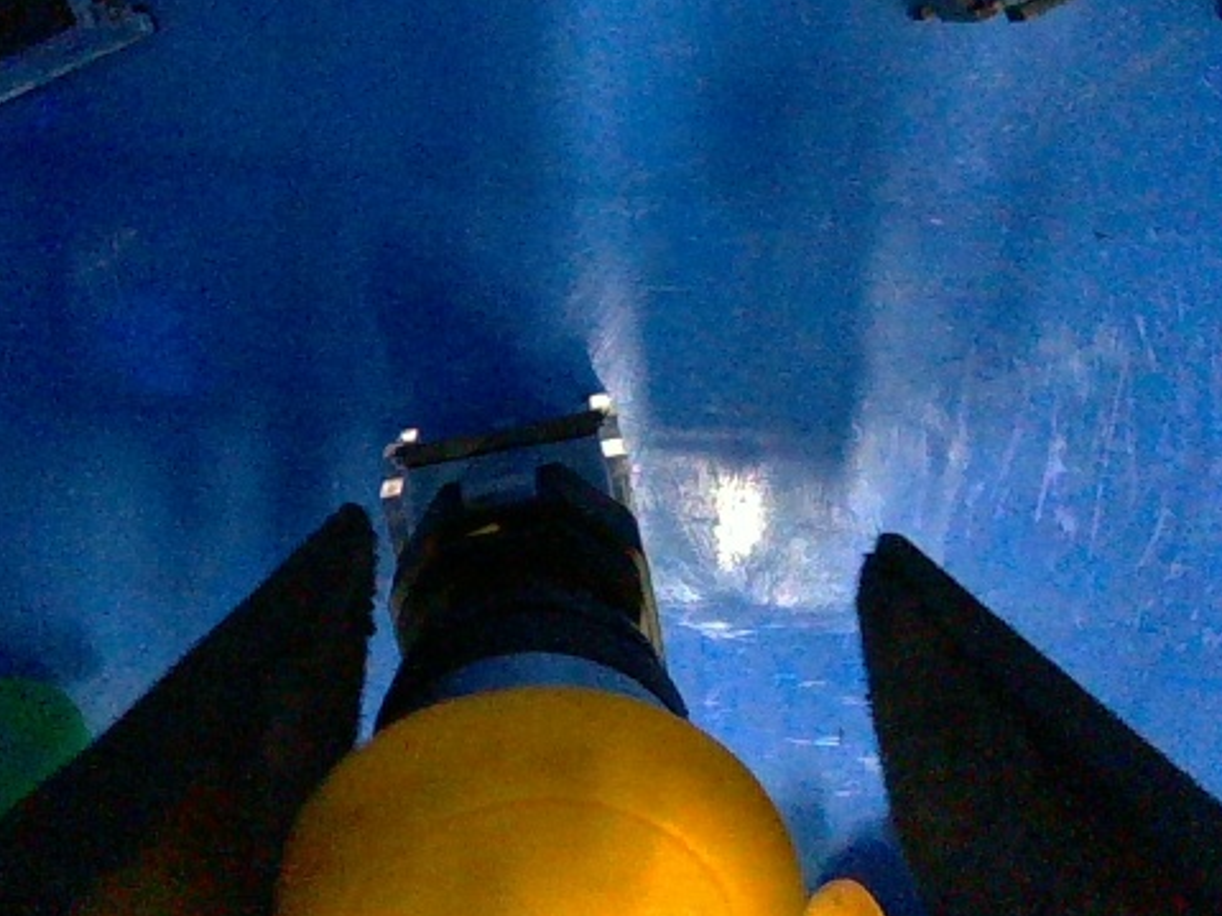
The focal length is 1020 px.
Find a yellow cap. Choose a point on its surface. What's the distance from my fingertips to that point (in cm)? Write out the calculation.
Where the fingertips would meet: pixel (613, 541), depth ≈ 10.2 cm
Yellow cap: pixel (544, 802), depth ≈ 6.3 cm
Ahead = object depth − fingertip depth = 6.3 − 10.2 = -3.9 cm
Right of the fingertips ≈ -0.8 cm
Down from the fingertips ≈ 0.8 cm
Total distance = √(ahead² + right² + down²) = √((-3.9)² + (-0.8)² + 0.8²) = 4.1 cm
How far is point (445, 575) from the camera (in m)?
0.101
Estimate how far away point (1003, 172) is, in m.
0.129
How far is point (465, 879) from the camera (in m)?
0.061
